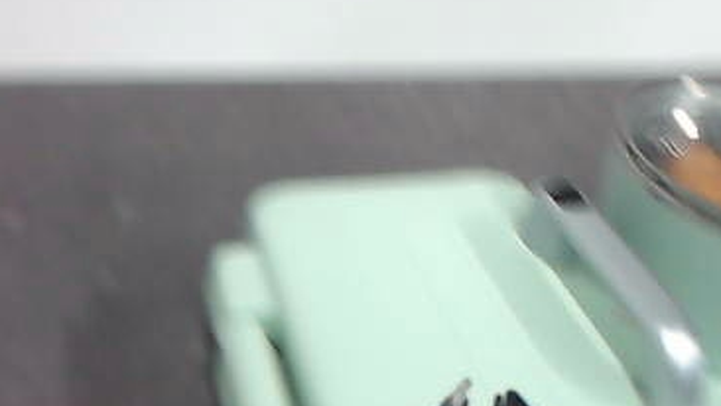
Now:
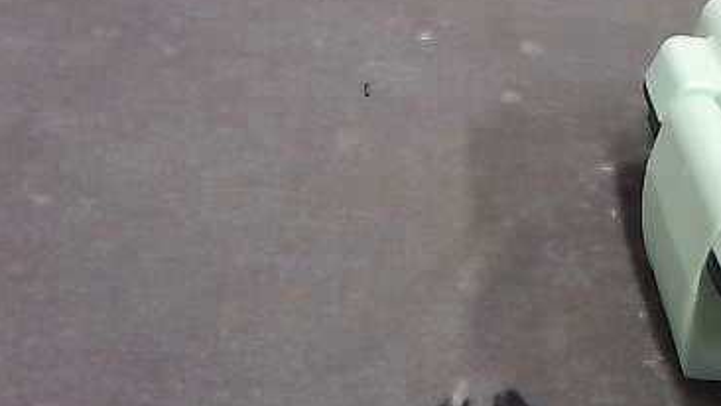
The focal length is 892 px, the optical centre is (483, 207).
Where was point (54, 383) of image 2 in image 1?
out of view
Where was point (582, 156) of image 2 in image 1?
[178, 338]
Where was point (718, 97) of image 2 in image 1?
[259, 317]
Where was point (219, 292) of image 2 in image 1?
out of view
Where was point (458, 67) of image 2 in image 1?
[52, 257]
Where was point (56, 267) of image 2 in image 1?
out of view
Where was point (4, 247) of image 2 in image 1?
out of view
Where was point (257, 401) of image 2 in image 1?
out of view
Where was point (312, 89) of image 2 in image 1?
out of view
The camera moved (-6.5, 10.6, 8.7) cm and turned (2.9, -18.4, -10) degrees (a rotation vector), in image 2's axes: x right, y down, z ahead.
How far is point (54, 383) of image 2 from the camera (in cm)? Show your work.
Match in image 1: out of view, so can't triangulate
Estimated depth: about 26.8 cm
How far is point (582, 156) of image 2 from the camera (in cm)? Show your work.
Match in image 1: (178, 338)
Lens distortion: small
Corrected for the turn = (178, 338) rotated by (-2.9, 18.4, 10) degrees = (452, 348)
Disparity in y = 348 - 156 = 192 px
Pixels from centre = 348 - 207 = 141 px
Depth = (focal length * move down - pixels from centre * move ahead) / disparity = (892 * 10.6 - 141 * 8.7) / 192 = (9455.2 - 1226.7) / 192 = 8228.5 / 192 = 42.9 cm
